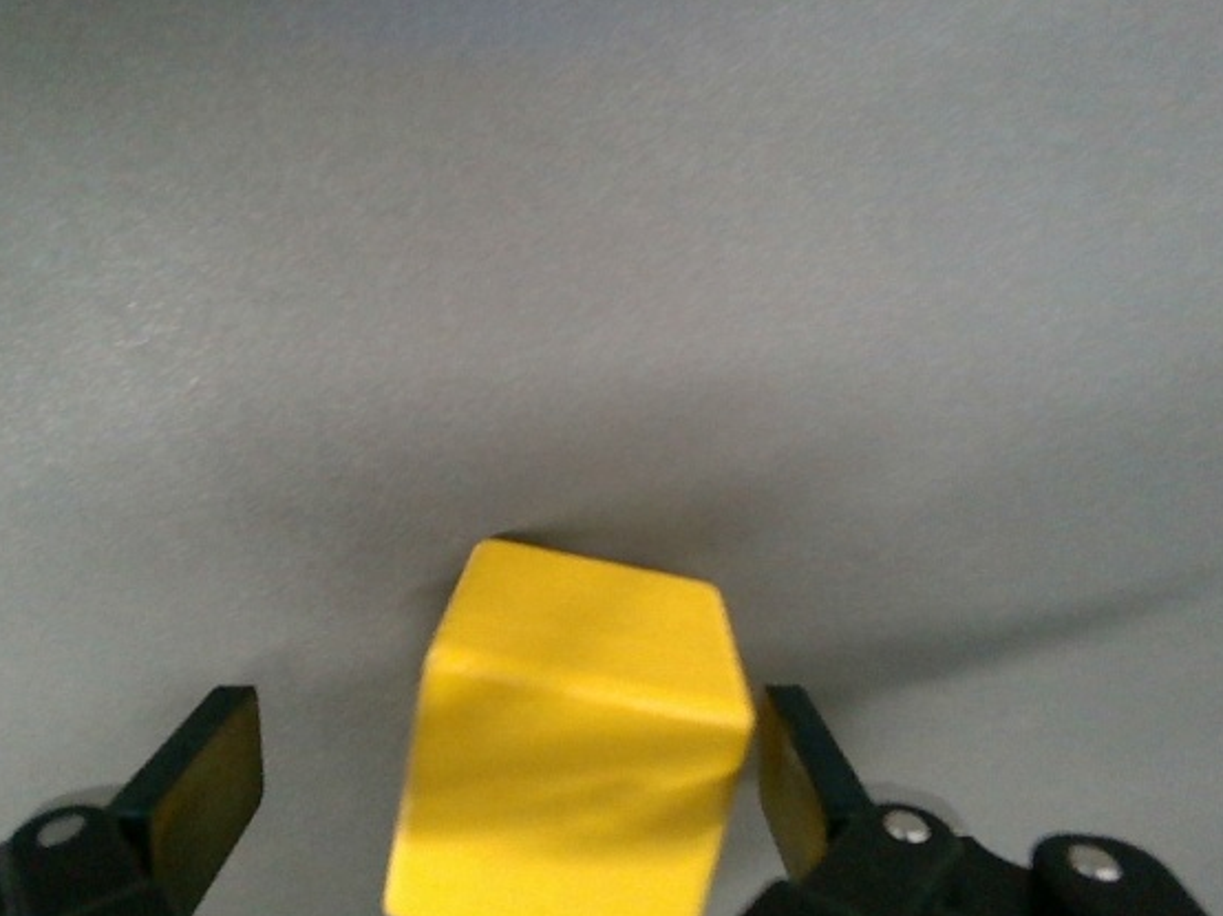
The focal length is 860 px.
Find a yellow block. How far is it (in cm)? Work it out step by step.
Location: (583, 718)
Edge pixels: (415, 724), (731, 787)
Size in pixels = √((731 - 415)² + (787 - 724)²) = 322 px
Actual size ≈ 4.5 cm
Distance from the camera = focal length × actual size / size in pixels = 860 × 4.5 / 322 = 12.0 cm
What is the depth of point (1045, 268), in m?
0.155
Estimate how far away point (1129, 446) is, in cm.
16.1
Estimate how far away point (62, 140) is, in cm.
16.2
